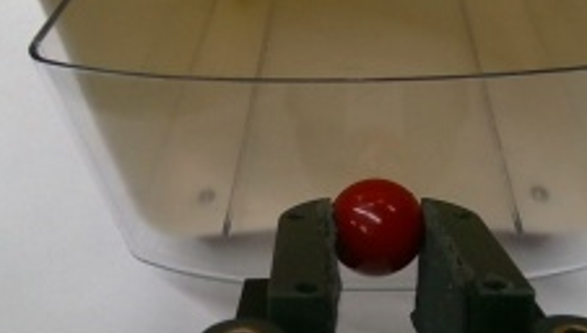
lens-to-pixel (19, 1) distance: 11.9 inches
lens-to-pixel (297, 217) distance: 3.8 inches
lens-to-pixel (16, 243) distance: 7.3 inches
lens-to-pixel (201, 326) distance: 6.2 inches
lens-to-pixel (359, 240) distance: 3.8 inches
